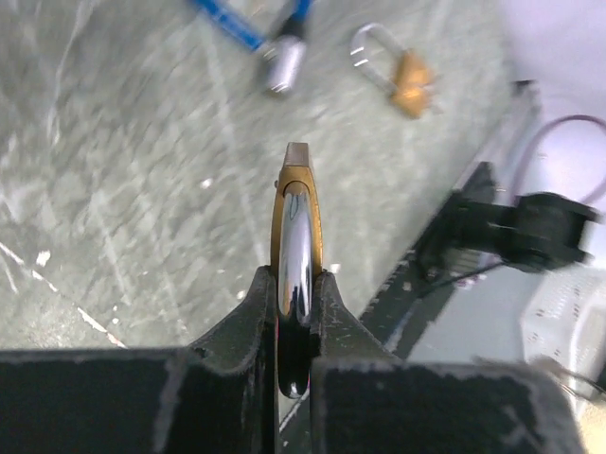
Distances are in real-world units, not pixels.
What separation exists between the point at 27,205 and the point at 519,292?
762 mm

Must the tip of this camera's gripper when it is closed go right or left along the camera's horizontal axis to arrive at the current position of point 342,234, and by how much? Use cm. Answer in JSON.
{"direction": "right", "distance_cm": 3.9}

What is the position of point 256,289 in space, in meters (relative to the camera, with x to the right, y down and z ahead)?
(-0.013, 0.018, 0.117)

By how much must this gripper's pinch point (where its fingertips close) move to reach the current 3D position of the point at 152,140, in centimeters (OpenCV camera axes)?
(-9.9, -7.5, 12.4)

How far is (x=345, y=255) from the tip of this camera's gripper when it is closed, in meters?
0.266

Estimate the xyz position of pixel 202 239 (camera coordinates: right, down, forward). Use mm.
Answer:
(-74, 10, 306)

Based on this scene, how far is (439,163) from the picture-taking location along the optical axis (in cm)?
50.0

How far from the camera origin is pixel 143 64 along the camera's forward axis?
10.32 inches

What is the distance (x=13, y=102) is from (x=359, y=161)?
0.913 feet

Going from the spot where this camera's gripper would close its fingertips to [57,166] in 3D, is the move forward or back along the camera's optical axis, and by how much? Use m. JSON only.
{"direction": "forward", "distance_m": 0.091}

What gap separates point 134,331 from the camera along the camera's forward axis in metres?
0.283

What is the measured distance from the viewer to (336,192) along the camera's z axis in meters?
0.390

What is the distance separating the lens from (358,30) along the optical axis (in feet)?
1.240

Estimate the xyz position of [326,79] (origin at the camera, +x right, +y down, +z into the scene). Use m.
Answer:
(0.021, -0.130, 0.362)

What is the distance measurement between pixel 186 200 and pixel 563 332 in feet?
2.433

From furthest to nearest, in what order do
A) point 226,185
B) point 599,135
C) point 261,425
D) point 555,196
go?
point 599,135
point 555,196
point 226,185
point 261,425

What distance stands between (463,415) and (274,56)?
1.081 feet

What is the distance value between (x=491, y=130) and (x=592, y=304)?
0.426 metres

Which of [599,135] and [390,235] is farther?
[599,135]

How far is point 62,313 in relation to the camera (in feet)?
0.829

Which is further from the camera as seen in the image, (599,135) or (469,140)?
(599,135)

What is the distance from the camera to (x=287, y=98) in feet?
1.107

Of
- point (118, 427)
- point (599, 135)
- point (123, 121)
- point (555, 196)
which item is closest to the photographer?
point (118, 427)

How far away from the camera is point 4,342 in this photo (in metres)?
0.236

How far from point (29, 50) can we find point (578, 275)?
0.894m

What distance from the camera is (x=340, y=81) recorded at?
373 millimetres

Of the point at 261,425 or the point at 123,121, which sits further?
the point at 123,121
